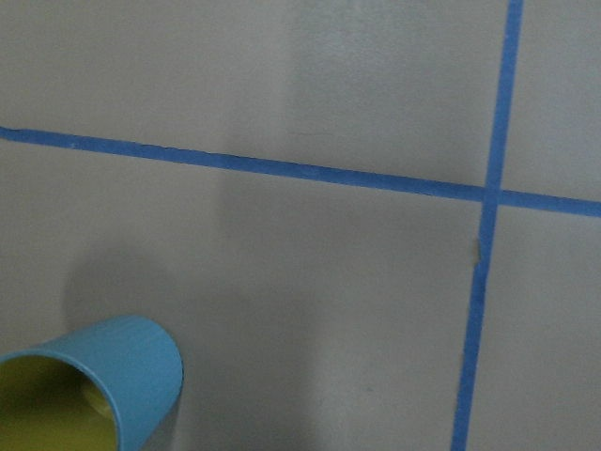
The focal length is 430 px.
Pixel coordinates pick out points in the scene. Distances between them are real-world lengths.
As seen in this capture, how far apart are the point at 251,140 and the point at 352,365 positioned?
0.17 meters

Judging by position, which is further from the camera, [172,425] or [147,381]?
[172,425]

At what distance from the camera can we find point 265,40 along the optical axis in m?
0.30

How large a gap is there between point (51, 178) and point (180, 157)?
0.09 m

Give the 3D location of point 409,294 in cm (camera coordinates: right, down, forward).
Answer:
(7.3, 4.7, 29.1)

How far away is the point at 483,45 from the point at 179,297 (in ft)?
0.88

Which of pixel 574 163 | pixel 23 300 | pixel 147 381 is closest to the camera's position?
pixel 147 381

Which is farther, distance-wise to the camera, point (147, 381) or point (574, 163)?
point (574, 163)

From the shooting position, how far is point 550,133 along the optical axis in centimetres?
28.7

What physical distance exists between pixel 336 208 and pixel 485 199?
99mm

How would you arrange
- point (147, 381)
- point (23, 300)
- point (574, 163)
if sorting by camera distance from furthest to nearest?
point (23, 300) → point (574, 163) → point (147, 381)

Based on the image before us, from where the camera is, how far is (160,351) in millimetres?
274

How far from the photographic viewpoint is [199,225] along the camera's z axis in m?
0.30

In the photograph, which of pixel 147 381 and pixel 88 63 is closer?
pixel 147 381

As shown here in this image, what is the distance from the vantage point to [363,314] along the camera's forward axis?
29.3 cm

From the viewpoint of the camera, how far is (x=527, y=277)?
0.942 ft

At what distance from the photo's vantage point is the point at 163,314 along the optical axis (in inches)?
11.86

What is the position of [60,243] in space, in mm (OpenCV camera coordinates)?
(-169, 14, 305)

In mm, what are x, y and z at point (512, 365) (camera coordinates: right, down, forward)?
(139, 93, 287)

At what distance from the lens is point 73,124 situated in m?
0.30

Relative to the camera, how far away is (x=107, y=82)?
0.30m

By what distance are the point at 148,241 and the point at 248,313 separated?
3.35 inches

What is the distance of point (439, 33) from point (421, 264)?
15.6cm
